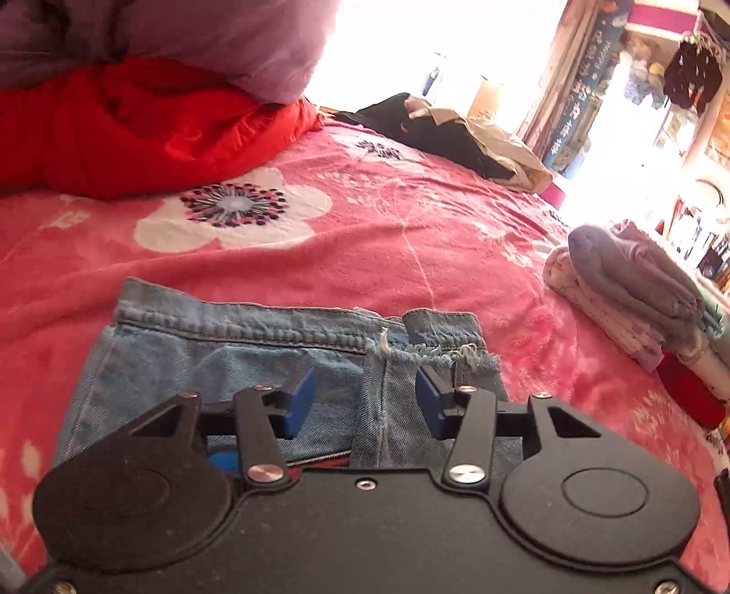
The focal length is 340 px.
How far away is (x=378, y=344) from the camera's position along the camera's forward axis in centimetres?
21.5

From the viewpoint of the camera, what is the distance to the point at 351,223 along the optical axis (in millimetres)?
376

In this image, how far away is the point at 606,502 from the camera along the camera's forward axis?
0.141 feet

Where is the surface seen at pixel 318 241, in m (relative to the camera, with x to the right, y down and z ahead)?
(-0.044, -0.048, 0.305)

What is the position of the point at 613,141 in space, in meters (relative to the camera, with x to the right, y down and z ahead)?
(1.337, -0.832, 1.345)

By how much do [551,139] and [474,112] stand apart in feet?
4.147

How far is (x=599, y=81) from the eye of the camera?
4.426 feet

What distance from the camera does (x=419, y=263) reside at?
1.140ft

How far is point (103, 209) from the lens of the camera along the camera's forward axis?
25.1 centimetres

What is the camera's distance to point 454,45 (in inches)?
94.09

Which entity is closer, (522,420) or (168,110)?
(522,420)

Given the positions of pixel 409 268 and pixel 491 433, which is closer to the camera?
pixel 491 433

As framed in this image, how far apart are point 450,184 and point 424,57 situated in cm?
273.1

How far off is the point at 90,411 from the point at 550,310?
17.43 inches

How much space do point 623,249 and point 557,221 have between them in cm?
45.3

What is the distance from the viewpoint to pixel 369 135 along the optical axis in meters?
0.742

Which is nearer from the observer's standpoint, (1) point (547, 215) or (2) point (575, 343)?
(2) point (575, 343)

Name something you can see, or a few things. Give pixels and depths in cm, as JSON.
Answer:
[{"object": "red quilt", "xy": [136, 133], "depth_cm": 26.2}, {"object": "dark garment", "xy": [434, 133], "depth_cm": 79.1}, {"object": "denim garment", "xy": [237, 347], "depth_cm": 19.2}, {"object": "purple pillow", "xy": [219, 41], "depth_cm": 25.6}]
